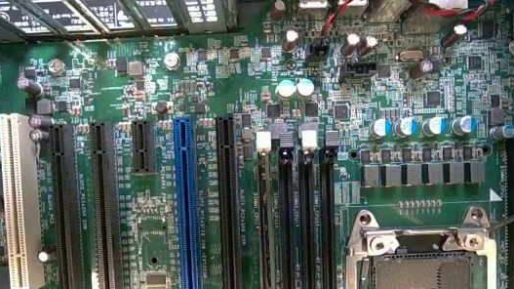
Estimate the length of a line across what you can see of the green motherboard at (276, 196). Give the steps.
Actual size ≈ 23.9 cm
Edges: (28, 210), (506, 185)
Size in pixels = √((506 - 28)² + (210 - 185)²) = 479 px
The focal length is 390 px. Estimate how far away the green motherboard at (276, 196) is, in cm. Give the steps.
Distance from the camera = focal length · actual size / size in pixels = 390 · 23.9 / 479 = 19.5 cm
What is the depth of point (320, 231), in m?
0.192
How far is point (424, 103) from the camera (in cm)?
19.0
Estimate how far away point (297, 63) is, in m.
0.191
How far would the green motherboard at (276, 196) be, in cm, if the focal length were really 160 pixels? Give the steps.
Distance from the camera = focal length · actual size / size in pixels = 160 · 23.9 / 479 = 8.0 cm
